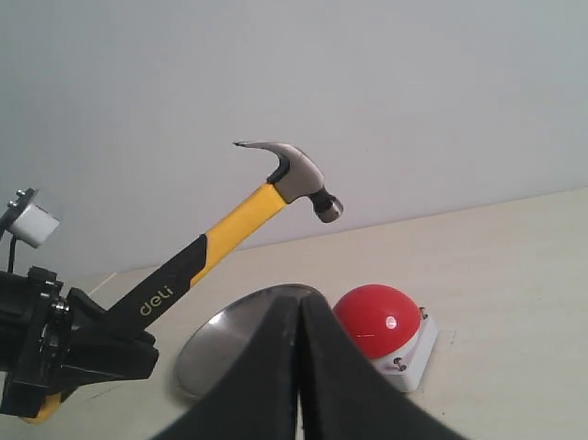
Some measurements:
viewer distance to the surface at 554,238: 51.8 centimeters
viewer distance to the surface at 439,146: 63.0 centimeters
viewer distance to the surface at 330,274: 65.0 centimeters
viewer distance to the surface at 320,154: 70.5 centimeters
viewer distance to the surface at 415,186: 67.4 centimeters
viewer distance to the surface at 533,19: 51.4 centimeters
